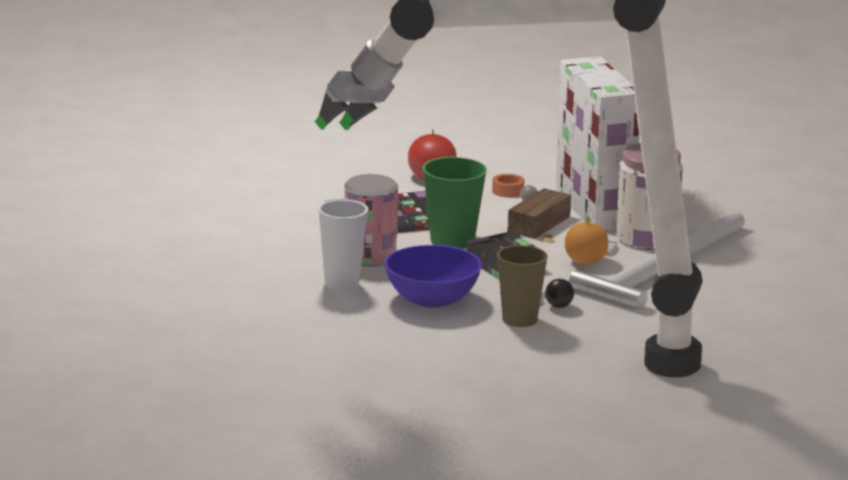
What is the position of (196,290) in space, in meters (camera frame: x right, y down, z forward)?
(-0.304, 0.068, 4.909)

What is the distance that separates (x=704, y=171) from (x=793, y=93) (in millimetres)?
372

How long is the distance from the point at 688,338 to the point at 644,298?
20.5 centimetres

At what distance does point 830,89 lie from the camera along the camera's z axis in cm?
568.5

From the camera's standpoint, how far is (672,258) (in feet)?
15.23

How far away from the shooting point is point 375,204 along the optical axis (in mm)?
4959

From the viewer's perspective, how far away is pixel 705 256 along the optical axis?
5.06 m

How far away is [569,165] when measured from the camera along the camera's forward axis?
5.20 meters

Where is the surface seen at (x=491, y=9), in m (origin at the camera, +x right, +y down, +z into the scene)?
(0.084, -0.288, 4.579)

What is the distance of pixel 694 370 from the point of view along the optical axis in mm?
4694

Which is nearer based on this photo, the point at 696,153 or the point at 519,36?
the point at 696,153

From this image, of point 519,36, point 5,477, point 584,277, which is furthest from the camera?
point 519,36

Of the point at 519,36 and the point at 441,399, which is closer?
the point at 441,399

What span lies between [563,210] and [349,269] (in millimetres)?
393

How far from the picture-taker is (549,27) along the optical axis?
5919mm

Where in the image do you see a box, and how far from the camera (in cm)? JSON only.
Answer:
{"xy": [593, 136], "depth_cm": 509.6}

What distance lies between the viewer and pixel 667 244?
4.64 meters

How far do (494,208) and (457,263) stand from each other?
28.6cm
